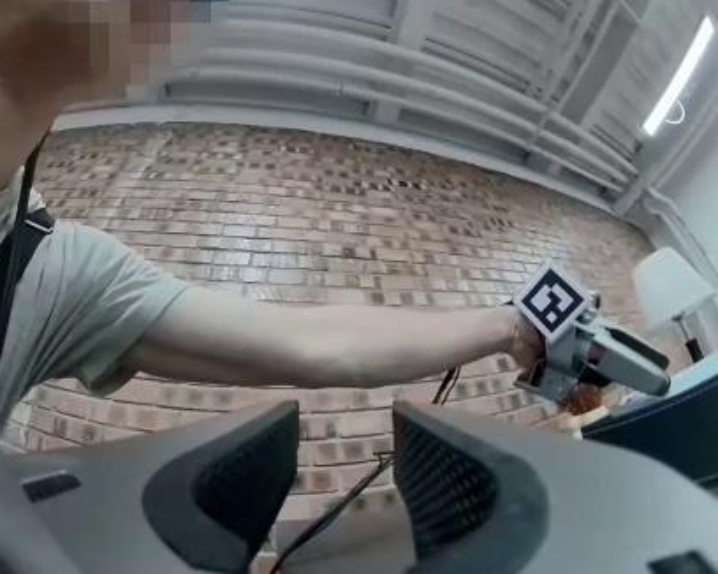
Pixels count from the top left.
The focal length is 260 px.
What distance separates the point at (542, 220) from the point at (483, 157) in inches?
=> approximately 24.3 in
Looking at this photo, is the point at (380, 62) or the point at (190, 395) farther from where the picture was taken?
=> the point at (380, 62)
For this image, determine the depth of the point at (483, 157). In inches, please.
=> approximately 64.7 in
